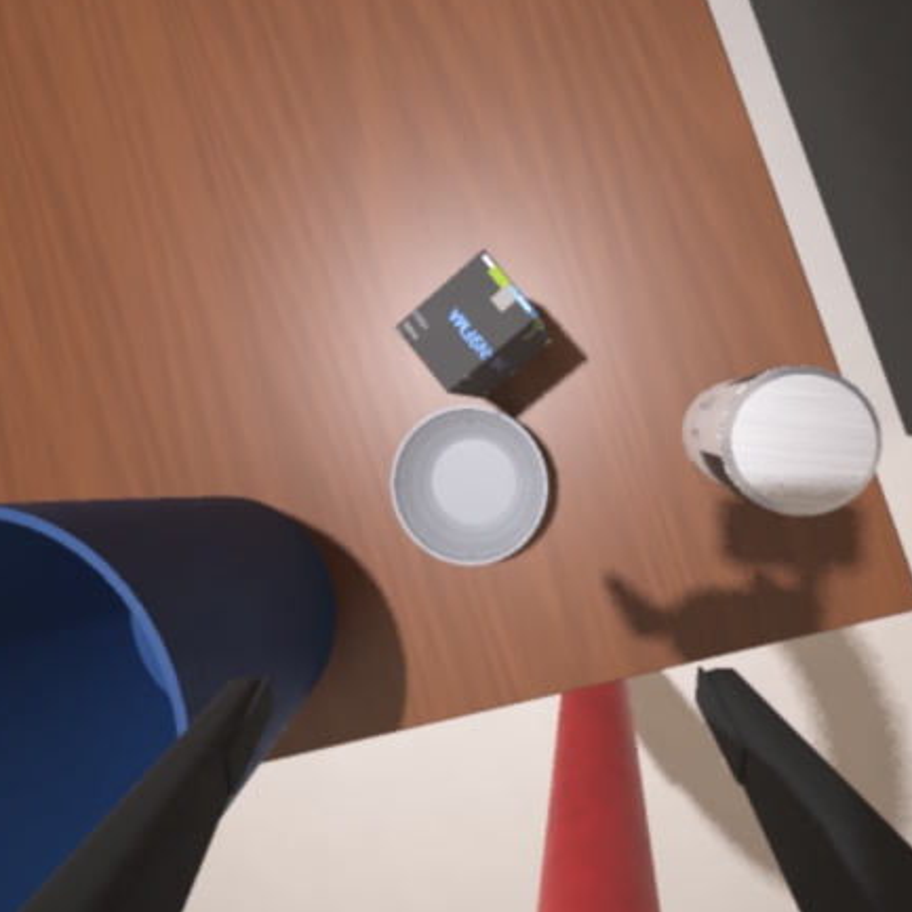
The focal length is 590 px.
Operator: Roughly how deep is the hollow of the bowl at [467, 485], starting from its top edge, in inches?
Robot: About 0.8 inches
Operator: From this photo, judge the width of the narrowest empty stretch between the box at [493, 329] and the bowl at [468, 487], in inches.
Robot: About 0.2 inches
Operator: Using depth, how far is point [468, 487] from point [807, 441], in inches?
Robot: About 8.3 inches
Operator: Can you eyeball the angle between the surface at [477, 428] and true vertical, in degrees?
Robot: About 50°
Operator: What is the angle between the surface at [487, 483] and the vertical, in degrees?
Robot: About 90°
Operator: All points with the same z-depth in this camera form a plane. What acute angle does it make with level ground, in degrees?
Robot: About 13°
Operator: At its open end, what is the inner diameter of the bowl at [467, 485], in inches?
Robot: About 3.9 inches
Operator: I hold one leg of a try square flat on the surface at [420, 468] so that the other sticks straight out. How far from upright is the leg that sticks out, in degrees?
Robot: About 40°
